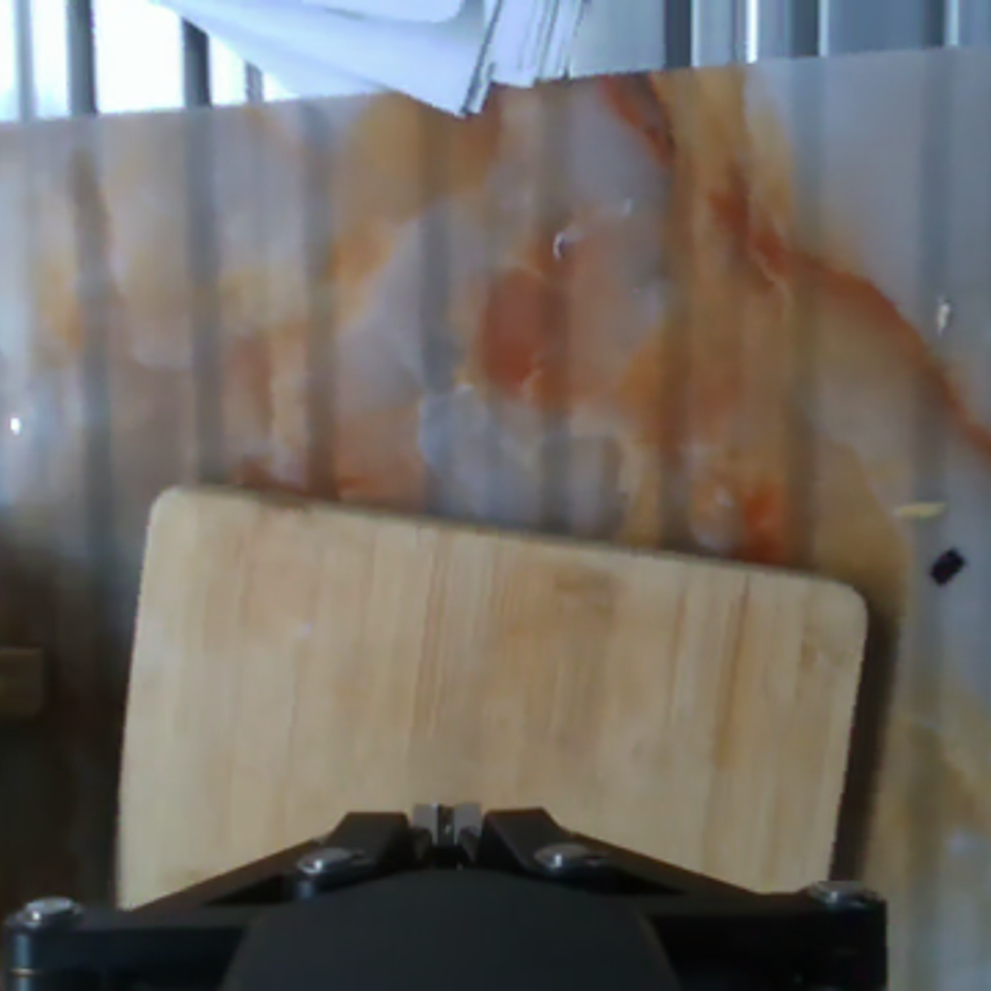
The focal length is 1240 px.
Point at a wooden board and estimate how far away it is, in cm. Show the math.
Pixel: (392, 662)
Opposite edges: (129, 692), (840, 776)
Apparent size = sqrt((840 - 129)^2 + (776 - 692)^2) = 716 px
Real size ≈ 23.3 cm
Distance from the camera = focal length * real size / apparent size = 1240 * 23.3 / 716 = 40.4 cm
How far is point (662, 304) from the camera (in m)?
0.406
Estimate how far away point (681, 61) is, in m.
0.401
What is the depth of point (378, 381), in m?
0.418
